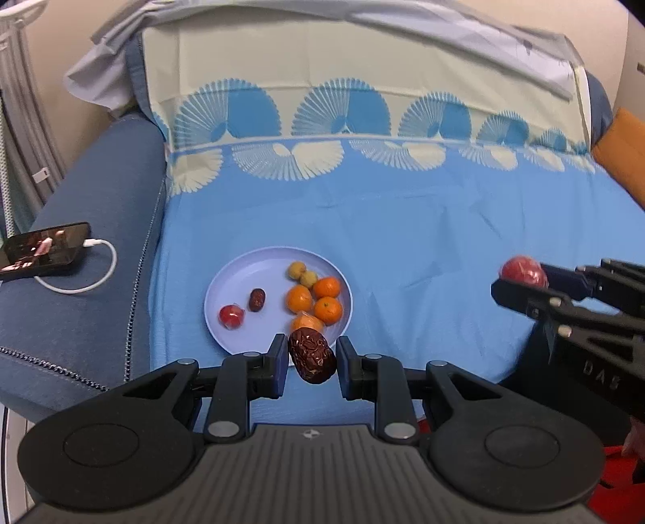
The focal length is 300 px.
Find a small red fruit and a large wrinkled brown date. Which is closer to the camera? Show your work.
Small red fruit: at (231, 315), depth ~ 37.6 cm
Large wrinkled brown date: at (314, 361), depth ~ 13.1 cm
Depths: 13.1 < 37.6
Closer to the camera: large wrinkled brown date
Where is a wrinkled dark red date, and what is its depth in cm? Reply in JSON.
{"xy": [256, 301], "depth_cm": 40.4}
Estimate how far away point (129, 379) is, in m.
0.28
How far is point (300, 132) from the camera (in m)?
0.71
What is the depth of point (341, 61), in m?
0.62
